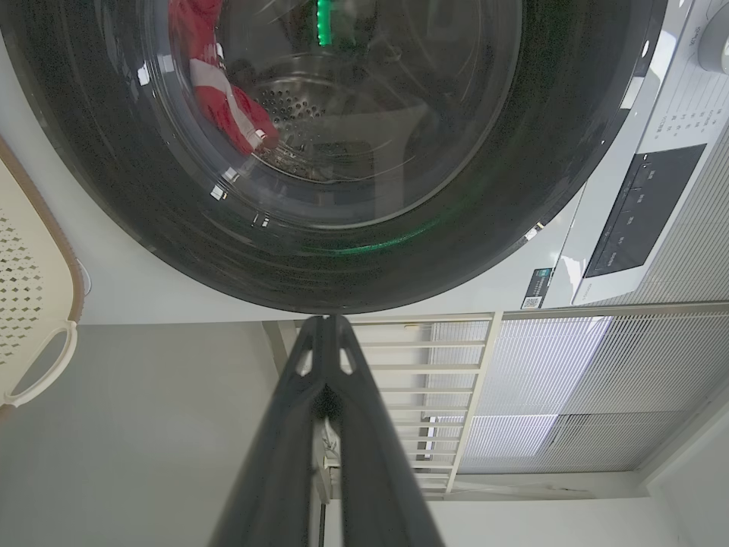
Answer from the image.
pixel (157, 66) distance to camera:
13.1 in.
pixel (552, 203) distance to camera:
14.0 in.
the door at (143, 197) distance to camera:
13.6 in.
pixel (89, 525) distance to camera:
21.9 in.
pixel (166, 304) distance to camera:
19.1 in.
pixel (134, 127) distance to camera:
12.7 in.
